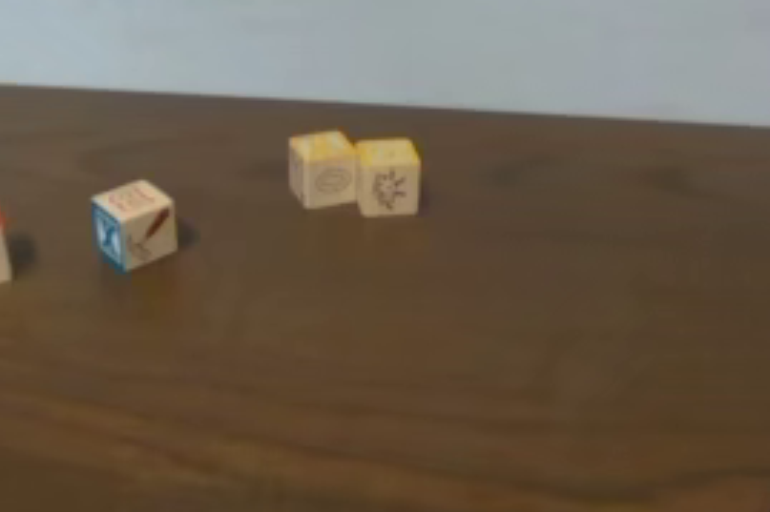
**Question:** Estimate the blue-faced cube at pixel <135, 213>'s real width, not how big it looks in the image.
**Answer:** Probably around 0.040 meters.

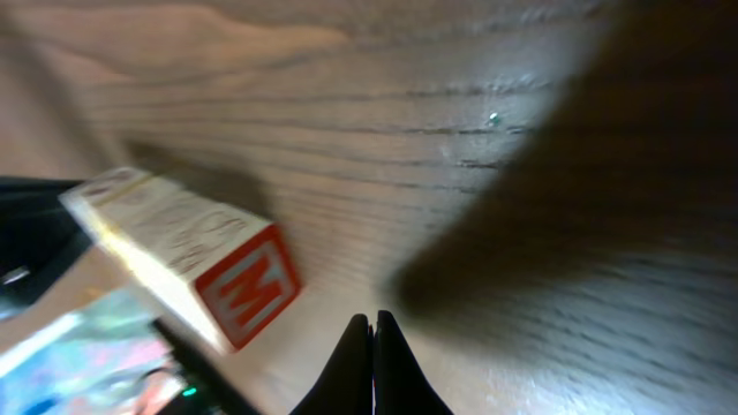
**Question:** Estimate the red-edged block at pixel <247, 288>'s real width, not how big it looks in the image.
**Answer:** Probably around 0.027 meters.

